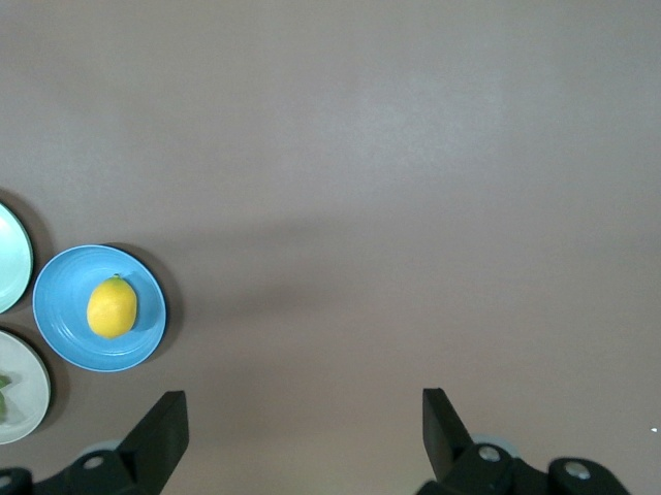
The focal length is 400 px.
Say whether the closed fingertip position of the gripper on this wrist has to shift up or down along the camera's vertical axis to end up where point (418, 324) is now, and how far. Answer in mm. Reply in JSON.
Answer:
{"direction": "down", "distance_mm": 55}

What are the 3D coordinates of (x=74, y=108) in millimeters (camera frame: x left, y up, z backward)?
(366, 199, -561)

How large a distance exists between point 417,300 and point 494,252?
132mm

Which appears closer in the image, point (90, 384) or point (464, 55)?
point (464, 55)

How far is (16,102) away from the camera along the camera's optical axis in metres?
0.561

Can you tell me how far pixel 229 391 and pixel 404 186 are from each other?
421 mm

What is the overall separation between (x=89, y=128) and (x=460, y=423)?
63.0 cm

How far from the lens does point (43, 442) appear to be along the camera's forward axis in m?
0.664

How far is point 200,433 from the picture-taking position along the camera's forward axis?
2.144 ft

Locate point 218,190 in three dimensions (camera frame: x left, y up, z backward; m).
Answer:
(0.166, 0.085, -0.577)

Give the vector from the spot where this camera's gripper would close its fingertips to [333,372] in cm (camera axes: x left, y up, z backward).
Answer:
(-1.1, -13.5, -46.3)

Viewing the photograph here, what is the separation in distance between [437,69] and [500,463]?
0.540m

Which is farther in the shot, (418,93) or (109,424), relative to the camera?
(109,424)

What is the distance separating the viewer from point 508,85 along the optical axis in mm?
540

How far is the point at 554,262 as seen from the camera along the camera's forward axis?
1.920ft

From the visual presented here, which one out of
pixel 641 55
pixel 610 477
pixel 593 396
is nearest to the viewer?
pixel 610 477

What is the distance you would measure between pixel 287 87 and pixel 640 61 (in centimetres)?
47.5

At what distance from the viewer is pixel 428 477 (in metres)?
0.658

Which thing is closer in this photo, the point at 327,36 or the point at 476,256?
the point at 327,36

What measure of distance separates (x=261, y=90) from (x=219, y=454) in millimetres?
579

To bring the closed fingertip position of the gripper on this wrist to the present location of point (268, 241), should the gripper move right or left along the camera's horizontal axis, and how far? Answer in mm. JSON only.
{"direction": "left", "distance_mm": 85}

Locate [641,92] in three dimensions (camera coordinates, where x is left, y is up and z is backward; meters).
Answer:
(-0.419, 0.213, -0.537)

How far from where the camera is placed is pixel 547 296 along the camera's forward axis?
59.5cm

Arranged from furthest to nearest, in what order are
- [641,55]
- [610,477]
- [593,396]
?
[593,396]
[641,55]
[610,477]

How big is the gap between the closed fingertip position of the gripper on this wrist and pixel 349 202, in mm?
433

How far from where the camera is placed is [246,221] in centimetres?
58.5

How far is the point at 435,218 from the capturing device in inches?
22.73
